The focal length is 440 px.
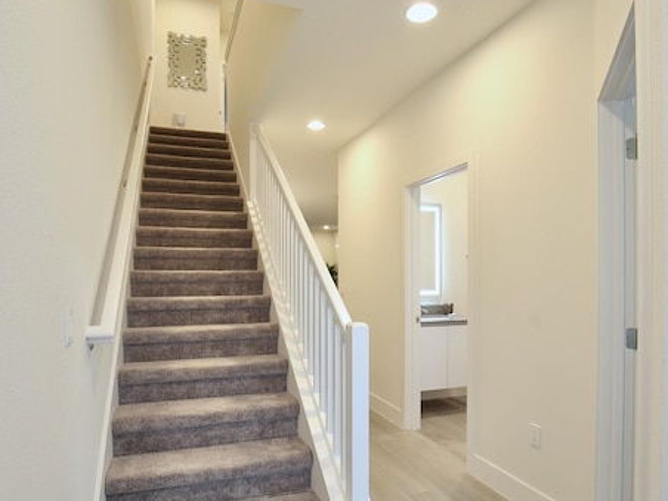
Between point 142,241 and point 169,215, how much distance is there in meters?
0.38

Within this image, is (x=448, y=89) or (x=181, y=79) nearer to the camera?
(x=448, y=89)

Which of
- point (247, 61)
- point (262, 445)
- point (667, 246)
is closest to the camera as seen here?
point (667, 246)

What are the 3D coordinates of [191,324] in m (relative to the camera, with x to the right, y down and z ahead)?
(-0.97, 0.50, 2.92)

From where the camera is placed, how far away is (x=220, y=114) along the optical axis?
22.0 feet

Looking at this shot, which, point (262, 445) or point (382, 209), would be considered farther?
point (382, 209)

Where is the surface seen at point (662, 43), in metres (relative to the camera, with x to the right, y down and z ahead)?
(0.65, -0.40, 0.89)

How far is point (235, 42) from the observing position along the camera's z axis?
4461 millimetres

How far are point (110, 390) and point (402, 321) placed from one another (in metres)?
2.25

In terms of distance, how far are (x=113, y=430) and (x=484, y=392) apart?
6.85 ft

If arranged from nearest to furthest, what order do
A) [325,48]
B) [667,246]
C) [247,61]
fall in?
1. [667,246]
2. [325,48]
3. [247,61]

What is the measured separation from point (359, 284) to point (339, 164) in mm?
1469

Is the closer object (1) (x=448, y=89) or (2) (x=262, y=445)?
(2) (x=262, y=445)

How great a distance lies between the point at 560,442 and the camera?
6.90 feet

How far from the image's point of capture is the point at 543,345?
7.33 feet

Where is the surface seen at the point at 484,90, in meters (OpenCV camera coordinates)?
(0.92, -0.97, 2.74)

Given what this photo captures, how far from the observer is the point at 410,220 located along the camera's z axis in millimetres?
3612

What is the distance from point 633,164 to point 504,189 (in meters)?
0.74

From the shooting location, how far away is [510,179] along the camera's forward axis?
2.50 meters

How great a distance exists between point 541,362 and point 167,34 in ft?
21.2

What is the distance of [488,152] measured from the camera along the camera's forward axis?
2.69m

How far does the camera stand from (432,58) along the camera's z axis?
9.79ft

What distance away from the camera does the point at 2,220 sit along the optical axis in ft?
3.07
